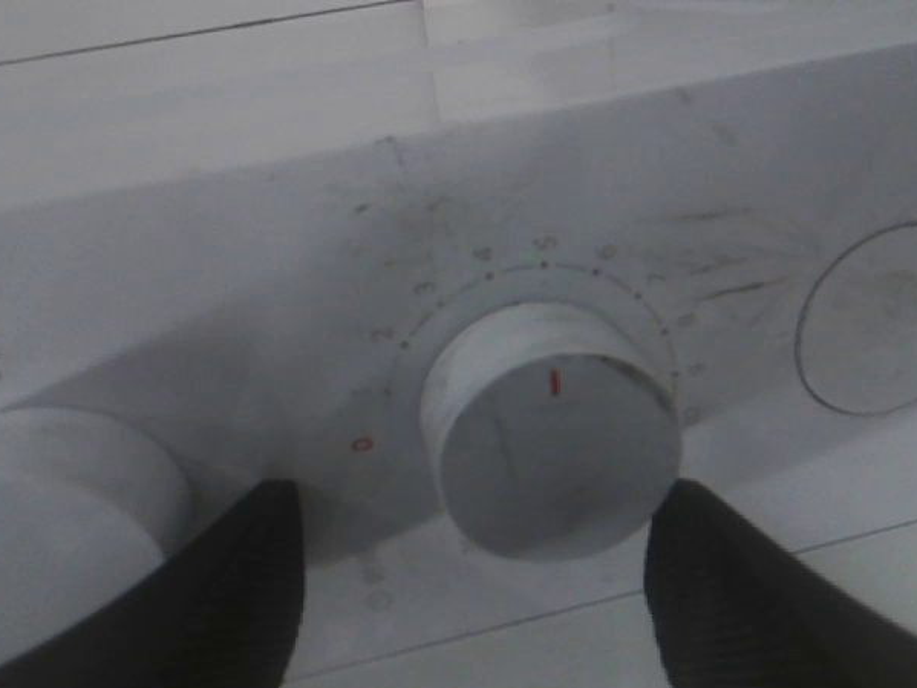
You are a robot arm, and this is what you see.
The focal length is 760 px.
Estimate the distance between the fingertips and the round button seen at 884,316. 0.078 meters
